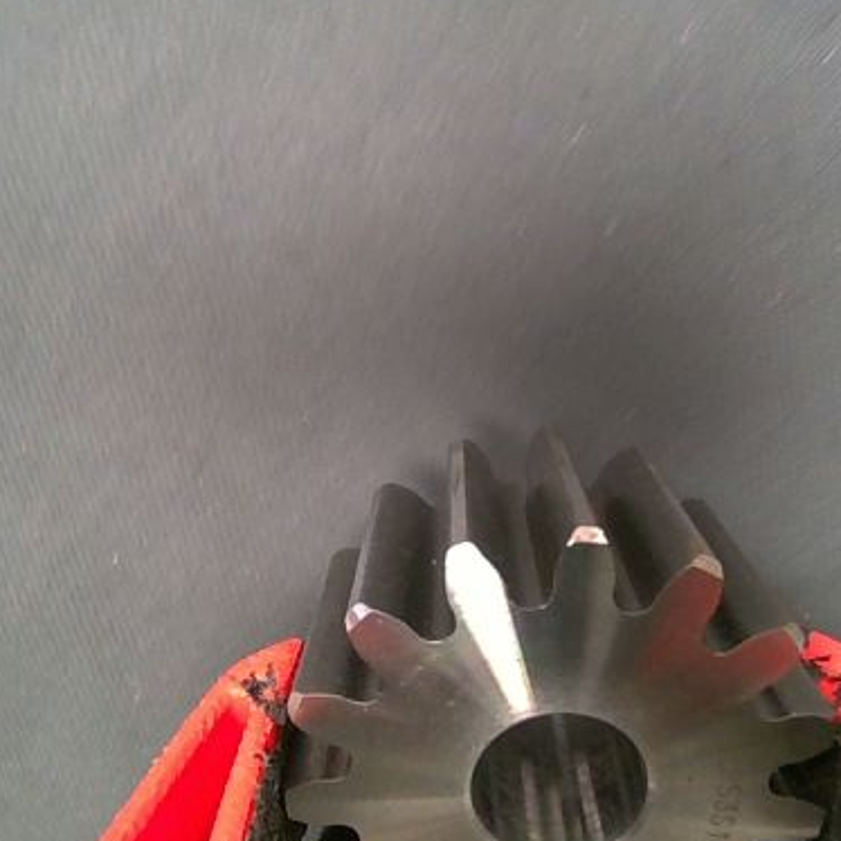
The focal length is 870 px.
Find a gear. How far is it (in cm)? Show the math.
Pixel: (547, 756)
Opposite edges: (293, 698), (825, 722)
Size in pixels = sqrt((825 - 293)^2 + (722 - 698)^2) = 533 px
True size: about 4.6 cm
Distance = focal length * true size / size in pixels = 870 * 4.6 / 533 = 7.5 cm
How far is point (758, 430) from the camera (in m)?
0.11
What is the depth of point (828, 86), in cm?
9.5
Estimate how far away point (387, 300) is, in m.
0.10
